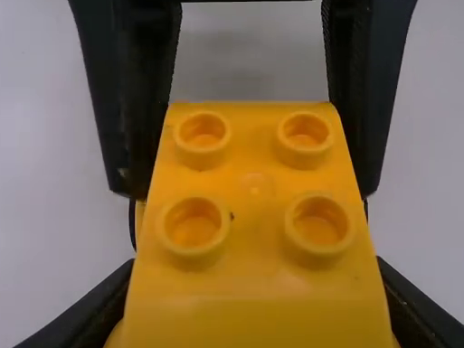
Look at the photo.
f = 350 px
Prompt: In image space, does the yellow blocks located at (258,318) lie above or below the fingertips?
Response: Below.

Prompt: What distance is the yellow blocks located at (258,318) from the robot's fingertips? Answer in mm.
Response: About 52 mm.

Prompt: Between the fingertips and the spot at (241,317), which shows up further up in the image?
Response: The fingertips.

